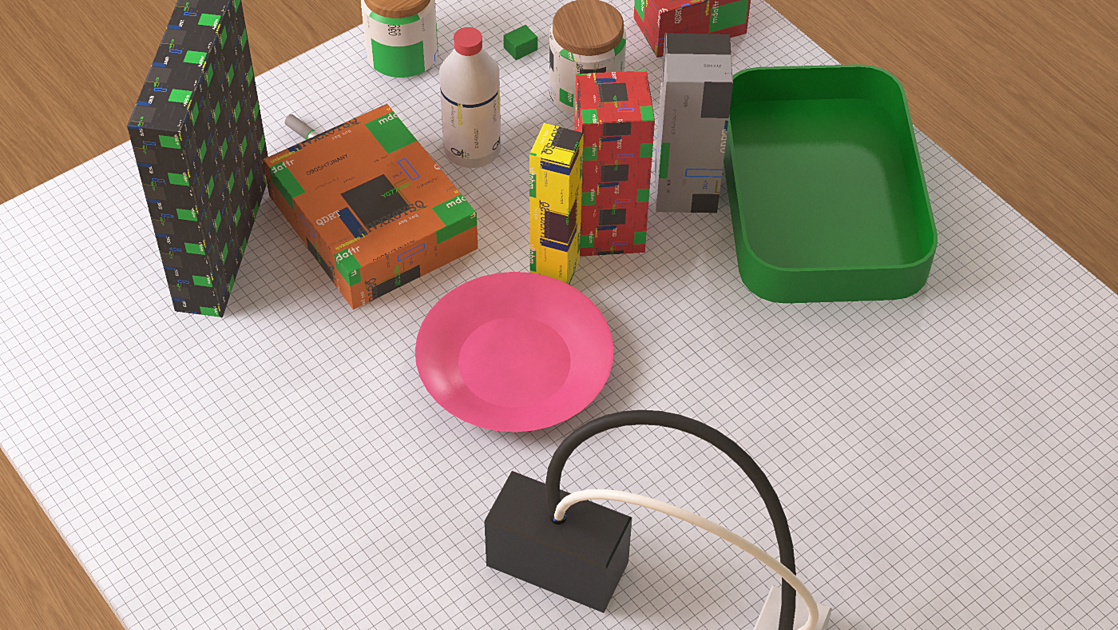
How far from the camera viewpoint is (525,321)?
74.23 inches

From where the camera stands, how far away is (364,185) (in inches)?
75.68

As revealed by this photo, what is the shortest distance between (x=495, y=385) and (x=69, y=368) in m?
0.434

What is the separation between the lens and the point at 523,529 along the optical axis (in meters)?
1.639

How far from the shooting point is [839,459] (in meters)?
1.791

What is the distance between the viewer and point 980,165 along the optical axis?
306.8cm

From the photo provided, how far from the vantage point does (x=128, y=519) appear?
1.741m

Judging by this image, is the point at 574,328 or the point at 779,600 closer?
the point at 779,600

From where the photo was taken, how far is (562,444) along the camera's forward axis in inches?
63.44

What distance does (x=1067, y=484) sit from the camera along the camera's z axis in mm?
1776

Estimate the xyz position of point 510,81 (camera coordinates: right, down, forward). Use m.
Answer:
(-0.056, -0.269, 2.102)

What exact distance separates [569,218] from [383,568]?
0.396m

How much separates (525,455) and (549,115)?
0.461 meters

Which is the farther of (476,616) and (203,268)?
(203,268)

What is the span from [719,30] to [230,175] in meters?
0.624

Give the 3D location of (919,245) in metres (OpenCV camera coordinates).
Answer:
(0.388, -0.075, 1.955)

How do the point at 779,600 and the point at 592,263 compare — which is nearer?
the point at 779,600
